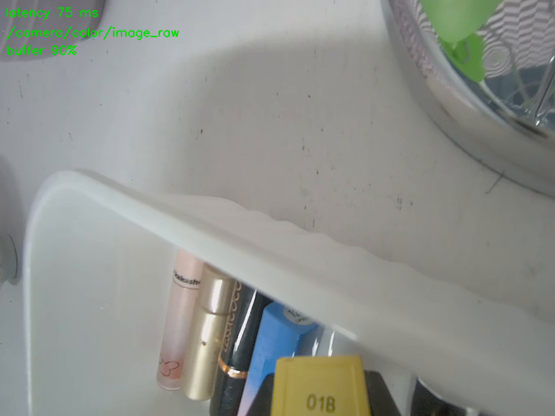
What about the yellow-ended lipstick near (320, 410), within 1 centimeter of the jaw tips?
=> no
